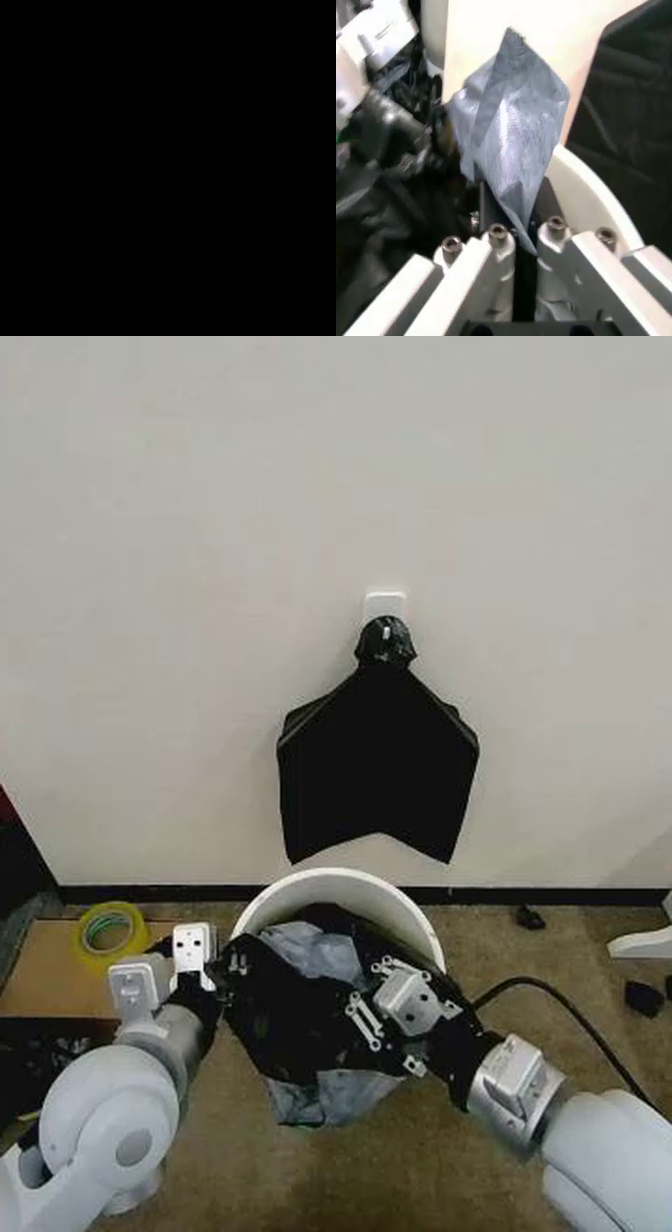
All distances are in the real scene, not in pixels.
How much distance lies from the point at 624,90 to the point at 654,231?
0.603 ft

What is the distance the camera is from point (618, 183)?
40.0 centimetres

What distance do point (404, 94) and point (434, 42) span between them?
240 mm

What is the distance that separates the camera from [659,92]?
326 mm

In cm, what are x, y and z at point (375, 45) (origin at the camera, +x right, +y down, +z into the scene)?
(-9.9, -7.1, 16.6)

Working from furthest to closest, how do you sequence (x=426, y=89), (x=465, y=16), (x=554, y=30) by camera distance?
1. (x=426, y=89)
2. (x=465, y=16)
3. (x=554, y=30)

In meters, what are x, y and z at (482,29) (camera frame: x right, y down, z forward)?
(-0.055, -0.254, 0.554)

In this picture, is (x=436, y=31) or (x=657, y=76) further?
(x=436, y=31)

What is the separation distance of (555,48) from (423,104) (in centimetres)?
59.0

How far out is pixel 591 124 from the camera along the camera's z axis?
14.93 inches

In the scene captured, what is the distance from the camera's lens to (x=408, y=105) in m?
0.857

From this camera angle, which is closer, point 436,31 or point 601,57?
point 601,57

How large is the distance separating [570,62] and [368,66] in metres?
0.355

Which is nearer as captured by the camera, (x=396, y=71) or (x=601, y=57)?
(x=601, y=57)

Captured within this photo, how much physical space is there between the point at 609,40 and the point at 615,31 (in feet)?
0.035

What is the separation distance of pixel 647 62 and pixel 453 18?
1.618 feet

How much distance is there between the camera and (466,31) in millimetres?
591

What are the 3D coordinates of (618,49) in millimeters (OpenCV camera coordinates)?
(157, -122, 326)

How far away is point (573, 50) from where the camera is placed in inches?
16.51

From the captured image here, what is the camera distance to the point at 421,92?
2.974 feet

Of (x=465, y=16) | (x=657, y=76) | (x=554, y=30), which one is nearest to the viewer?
(x=657, y=76)

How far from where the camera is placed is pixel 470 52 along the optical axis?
1.963 ft

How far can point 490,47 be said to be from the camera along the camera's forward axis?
55.0 centimetres
